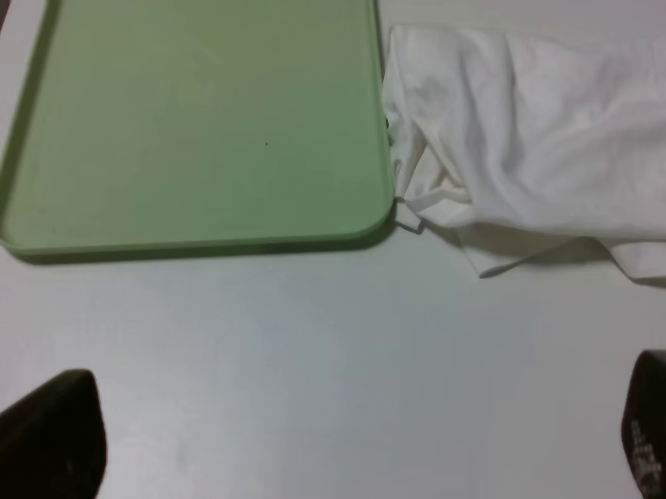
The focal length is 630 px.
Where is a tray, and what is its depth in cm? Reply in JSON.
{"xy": [193, 124], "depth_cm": 41.2}
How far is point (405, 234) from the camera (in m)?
0.379
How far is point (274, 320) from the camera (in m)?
0.348
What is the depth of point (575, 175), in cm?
35.6
